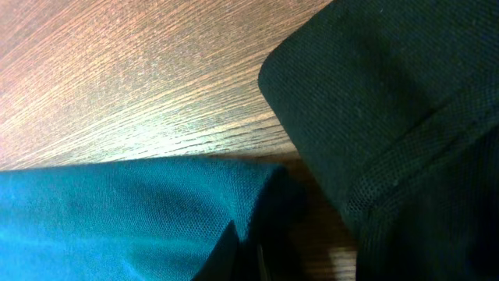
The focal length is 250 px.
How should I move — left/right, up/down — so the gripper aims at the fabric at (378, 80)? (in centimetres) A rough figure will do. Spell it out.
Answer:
Four centimetres to the right and six centimetres up.
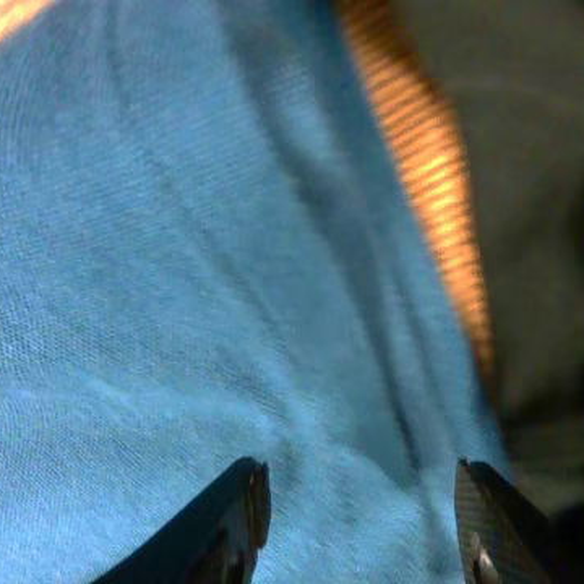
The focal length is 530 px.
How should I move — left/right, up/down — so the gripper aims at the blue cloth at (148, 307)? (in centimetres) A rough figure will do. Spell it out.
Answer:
Five centimetres to the left and two centimetres up.
